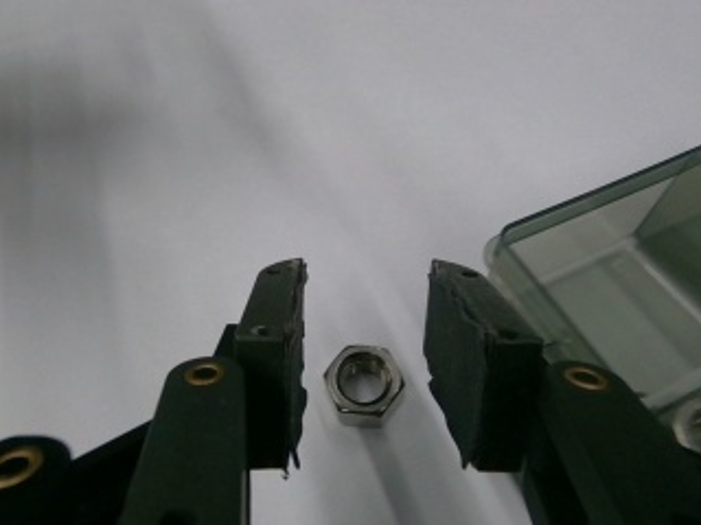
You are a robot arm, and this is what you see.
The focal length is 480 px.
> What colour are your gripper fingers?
Black
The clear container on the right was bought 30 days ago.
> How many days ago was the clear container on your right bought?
The clear container was bought 30 days ago.
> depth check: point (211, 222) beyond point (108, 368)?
yes
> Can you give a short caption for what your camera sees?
A robot gripper is open around a metal hex nut on a white surface, with a clear container off to the right.
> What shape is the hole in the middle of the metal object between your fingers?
The hole is round.
